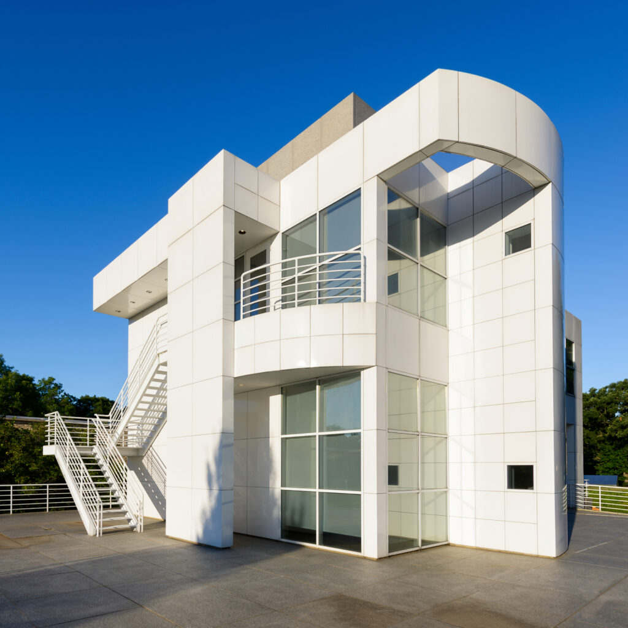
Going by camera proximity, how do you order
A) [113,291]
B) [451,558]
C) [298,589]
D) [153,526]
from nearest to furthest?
[298,589], [451,558], [153,526], [113,291]

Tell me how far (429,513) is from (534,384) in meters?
3.97

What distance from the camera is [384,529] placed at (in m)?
11.7

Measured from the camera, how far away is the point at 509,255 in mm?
13617

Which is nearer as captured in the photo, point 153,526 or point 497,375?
point 497,375

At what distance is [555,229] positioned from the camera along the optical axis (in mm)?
13086

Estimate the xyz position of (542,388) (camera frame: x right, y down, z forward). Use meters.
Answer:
(5.17, 1.69, 12.47)

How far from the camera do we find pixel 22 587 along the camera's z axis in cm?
920

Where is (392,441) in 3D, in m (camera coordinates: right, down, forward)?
(1.76, 2.85, 12.32)

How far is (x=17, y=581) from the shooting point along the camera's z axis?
9648mm

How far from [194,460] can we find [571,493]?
17.0 metres

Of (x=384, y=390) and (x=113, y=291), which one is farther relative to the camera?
(x=113, y=291)

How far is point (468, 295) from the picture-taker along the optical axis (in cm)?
1438

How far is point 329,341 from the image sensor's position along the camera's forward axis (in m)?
12.3

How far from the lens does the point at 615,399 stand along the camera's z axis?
1893 inches

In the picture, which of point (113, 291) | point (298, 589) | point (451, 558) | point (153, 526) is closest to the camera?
point (298, 589)

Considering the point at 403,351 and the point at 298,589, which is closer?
the point at 298,589

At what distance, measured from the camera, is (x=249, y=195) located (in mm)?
14727

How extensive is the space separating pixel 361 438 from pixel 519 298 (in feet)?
16.8

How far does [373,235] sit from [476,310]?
3620 millimetres

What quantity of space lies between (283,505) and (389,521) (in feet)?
10.3

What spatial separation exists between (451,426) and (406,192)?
604 centimetres

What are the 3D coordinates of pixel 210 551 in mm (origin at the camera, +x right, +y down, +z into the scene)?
(-2357, 5406, 12555)
